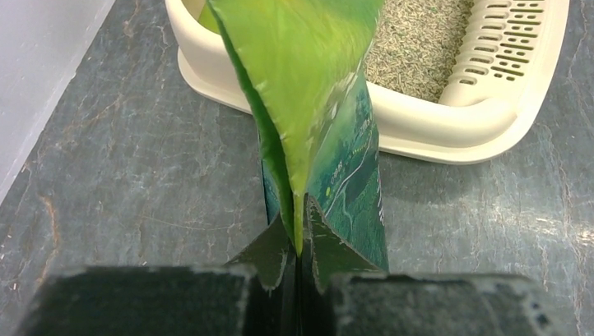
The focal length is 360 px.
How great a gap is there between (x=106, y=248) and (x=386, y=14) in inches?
16.78

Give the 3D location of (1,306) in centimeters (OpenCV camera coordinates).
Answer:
(-35.1, 16.5, 43.1)

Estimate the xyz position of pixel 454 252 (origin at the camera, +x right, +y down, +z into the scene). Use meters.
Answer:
(0.152, 0.082, 0.340)

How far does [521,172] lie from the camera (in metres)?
0.348

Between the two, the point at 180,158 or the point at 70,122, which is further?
the point at 70,122

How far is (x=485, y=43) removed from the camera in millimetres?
304

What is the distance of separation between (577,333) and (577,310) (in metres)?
0.018

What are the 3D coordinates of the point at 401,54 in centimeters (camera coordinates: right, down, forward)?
(11.6, -12.5, 38.5)

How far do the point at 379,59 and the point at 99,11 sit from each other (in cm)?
44.5

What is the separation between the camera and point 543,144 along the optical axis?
1.152 ft

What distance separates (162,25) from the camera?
1.693ft

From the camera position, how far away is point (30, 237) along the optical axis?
0.452 m

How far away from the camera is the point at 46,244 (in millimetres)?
444

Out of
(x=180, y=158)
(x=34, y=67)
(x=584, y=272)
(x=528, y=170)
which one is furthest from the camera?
(x=34, y=67)

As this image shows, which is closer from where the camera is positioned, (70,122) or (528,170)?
(528,170)

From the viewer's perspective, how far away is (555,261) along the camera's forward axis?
1.045 feet

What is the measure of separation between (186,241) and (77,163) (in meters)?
0.199

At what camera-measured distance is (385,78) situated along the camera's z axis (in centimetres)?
38.7

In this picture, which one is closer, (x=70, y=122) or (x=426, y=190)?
(x=426, y=190)

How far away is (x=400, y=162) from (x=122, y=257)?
0.332 meters

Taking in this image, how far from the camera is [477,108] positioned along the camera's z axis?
0.896 feet

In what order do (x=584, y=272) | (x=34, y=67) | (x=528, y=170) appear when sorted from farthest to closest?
(x=34, y=67), (x=528, y=170), (x=584, y=272)

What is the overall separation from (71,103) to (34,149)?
0.080m
